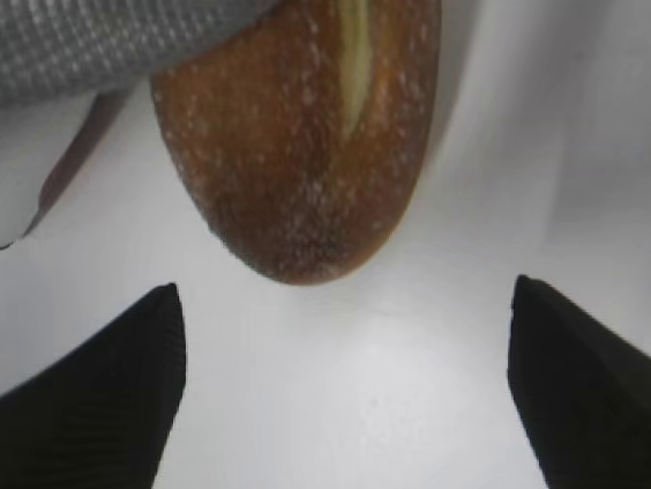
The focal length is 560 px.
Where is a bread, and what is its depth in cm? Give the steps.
Pixel: (296, 125)
Edges: (202, 212), (439, 33)
Span in the image = sqrt((439 - 202)^2 + (212 - 33)^2) = 297 px
Real span ≈ 6.5 cm
Distance from the camera = focal length * real span / span in the image = 560 * 6.5 / 297 = 12.3 cm
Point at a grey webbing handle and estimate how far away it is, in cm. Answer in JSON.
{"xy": [52, 43], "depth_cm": 7.7}
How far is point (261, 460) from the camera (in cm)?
19.0
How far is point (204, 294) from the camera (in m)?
0.19
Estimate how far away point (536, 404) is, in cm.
10.7
